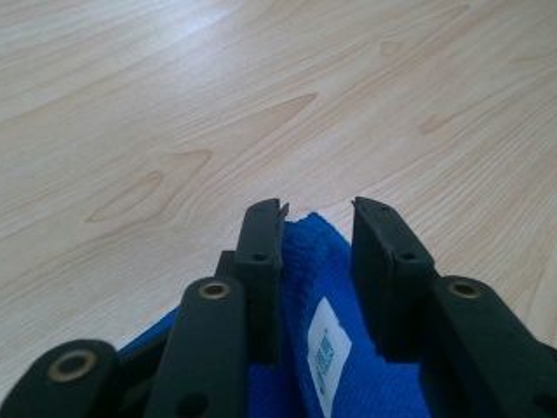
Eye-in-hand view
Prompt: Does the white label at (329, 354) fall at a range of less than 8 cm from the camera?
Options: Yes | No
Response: No

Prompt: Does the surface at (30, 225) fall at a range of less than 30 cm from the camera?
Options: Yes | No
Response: Yes

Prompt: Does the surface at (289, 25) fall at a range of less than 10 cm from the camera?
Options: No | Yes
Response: No

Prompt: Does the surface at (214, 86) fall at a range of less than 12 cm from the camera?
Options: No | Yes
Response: No

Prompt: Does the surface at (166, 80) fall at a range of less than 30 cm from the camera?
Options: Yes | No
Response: Yes

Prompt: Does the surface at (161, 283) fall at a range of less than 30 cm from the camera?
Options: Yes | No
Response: Yes

